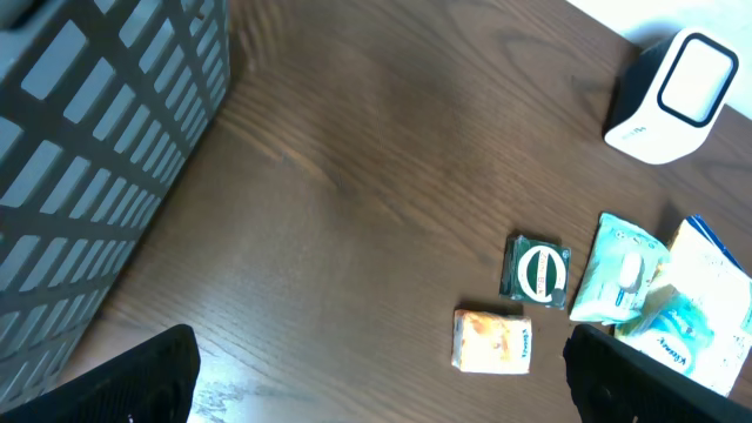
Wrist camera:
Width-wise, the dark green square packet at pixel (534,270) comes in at 6.5 centimetres.
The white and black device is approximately 11.0 centimetres in width.
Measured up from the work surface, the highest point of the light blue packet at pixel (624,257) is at 4.2 centimetres.
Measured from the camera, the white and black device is 39.7 centimetres away.
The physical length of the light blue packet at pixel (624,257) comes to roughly 11.1 centimetres.
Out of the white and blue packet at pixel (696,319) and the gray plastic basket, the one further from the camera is the white and blue packet.
